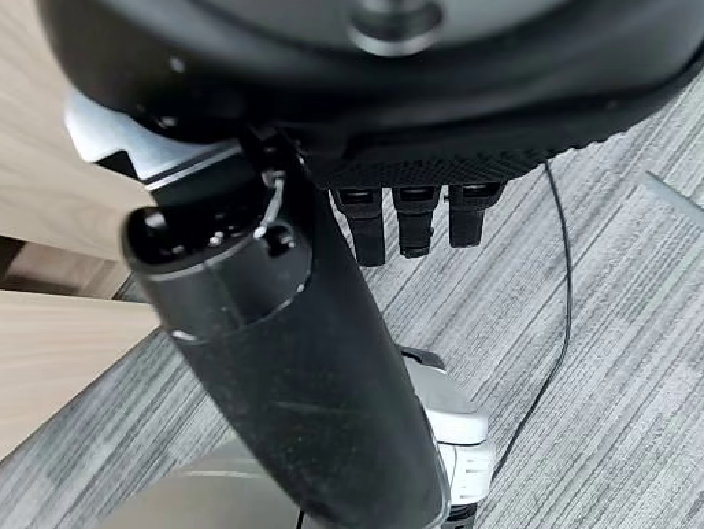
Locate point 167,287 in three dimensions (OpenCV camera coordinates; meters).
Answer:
(-0.027, 0.004, 0.064)

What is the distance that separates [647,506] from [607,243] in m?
0.35

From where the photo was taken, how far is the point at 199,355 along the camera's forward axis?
69mm

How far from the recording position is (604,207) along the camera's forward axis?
1.810 ft

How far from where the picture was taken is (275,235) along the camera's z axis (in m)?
0.07

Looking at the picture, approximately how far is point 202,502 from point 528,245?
0.51 m

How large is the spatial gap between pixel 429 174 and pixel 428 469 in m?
0.07

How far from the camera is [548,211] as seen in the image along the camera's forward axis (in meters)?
0.56

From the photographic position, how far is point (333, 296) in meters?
0.07

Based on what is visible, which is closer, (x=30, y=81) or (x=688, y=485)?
(x=30, y=81)

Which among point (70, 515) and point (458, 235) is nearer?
point (458, 235)

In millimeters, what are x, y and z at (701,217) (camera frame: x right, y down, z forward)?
(467, -63, 534)

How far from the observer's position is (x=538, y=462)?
1.733ft

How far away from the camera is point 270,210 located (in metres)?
0.07

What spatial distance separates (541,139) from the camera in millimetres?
61

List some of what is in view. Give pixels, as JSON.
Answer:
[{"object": "carpet", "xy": [680, 365]}]

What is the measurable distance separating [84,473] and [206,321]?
2.302 feet

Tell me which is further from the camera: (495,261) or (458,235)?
(495,261)
